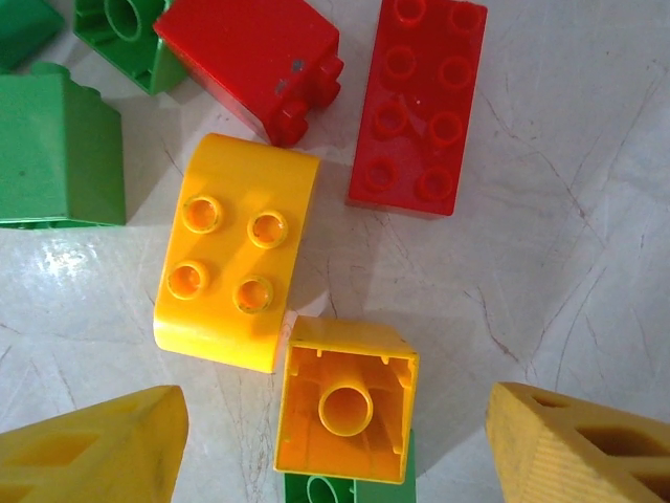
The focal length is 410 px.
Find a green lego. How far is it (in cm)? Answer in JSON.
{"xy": [61, 159], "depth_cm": 10.6}
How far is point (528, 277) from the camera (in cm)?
14.1
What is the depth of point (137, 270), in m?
0.138
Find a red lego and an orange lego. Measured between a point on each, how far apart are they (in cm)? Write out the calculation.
Red lego: at (429, 41), depth ≈ 11.9 cm
Orange lego: at (245, 194), depth ≈ 10.1 cm
Gap in the image plane ≈ 6.8 cm
Depth gap = 11.9 - 10.1 = 1.8 cm
Distance = √(gap in the image plane² + depth gap²) = √(6.8² + 1.8²) = 7.0 cm
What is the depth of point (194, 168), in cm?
10.2
